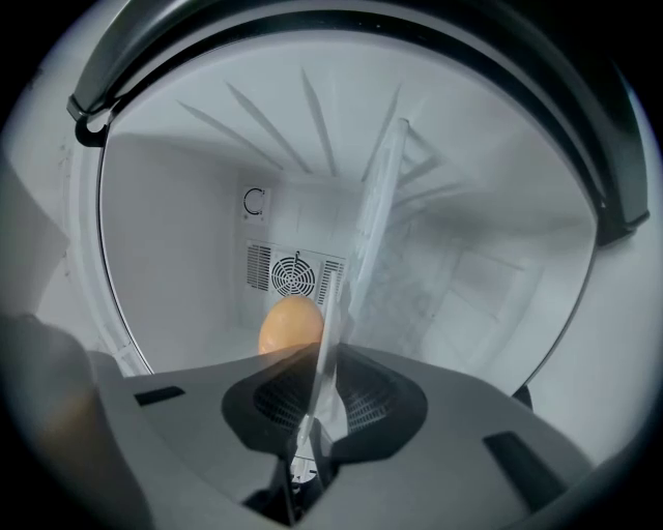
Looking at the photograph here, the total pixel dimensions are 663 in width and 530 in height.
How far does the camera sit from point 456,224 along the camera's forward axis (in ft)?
0.67

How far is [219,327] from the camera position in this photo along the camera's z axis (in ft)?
0.87

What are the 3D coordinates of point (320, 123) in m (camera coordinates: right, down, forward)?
(-0.006, -0.090, 0.079)

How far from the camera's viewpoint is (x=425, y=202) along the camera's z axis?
0.638 feet

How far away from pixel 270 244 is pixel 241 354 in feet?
0.76

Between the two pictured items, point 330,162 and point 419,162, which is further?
point 330,162

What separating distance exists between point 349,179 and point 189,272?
260 millimetres

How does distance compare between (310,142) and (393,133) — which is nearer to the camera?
(393,133)

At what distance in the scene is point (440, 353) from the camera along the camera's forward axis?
0.19 m

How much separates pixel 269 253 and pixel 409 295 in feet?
0.84

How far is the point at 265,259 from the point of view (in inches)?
10.51

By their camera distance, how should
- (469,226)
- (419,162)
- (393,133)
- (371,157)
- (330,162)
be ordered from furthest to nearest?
(469,226) > (330,162) > (371,157) > (419,162) > (393,133)

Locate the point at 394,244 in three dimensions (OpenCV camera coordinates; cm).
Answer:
(10.3, -3.4, 23.9)

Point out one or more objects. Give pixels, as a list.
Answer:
- orange (290, 325)

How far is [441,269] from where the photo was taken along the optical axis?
0.23 metres

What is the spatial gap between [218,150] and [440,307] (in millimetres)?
373

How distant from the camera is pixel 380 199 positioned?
7.5 cm

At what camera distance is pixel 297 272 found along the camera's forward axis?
264mm
